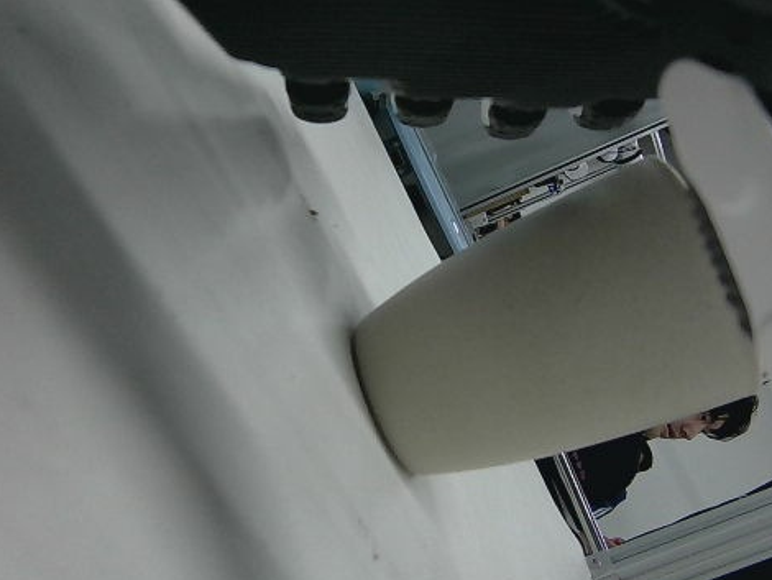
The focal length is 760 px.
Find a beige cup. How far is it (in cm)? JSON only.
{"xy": [588, 326], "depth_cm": 19.6}
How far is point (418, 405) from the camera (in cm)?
21.8
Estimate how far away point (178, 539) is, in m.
0.104
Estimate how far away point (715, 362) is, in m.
0.193
